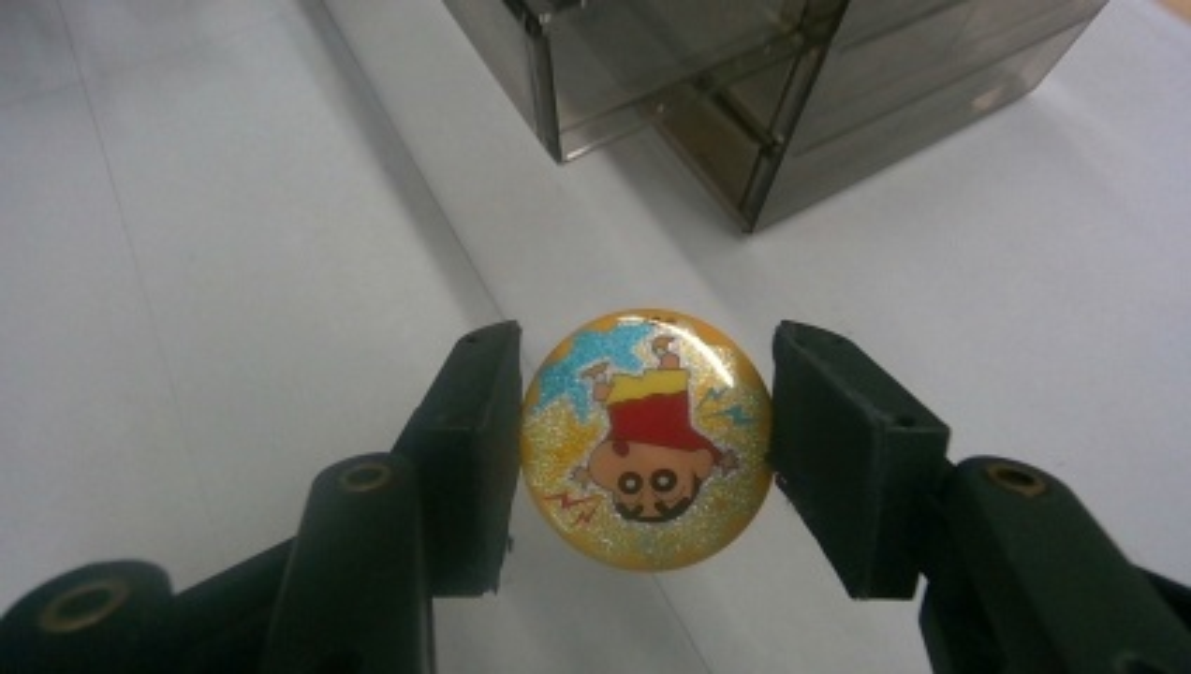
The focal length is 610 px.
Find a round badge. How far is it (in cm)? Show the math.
Location: (647, 400)
Opposite edges: (640, 310), (649, 568)
Span in the image = √((649 - 640)² + (568 - 310)²) = 258 px
Actual span ≈ 3.6 cm
Depth = focal length × actual span / span in the image = 610 × 3.6 / 258 = 8.5 cm
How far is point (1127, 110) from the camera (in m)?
0.223
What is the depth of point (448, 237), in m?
0.196
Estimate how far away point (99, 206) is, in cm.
20.0
